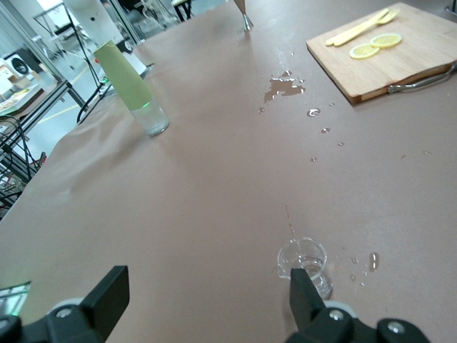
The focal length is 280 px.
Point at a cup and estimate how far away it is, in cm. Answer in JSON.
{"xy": [302, 253], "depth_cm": 33.7}
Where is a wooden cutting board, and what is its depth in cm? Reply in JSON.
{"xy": [425, 53], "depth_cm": 49.2}
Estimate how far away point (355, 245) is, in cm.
31.9
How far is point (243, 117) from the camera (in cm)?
61.7
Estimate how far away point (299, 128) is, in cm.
51.2
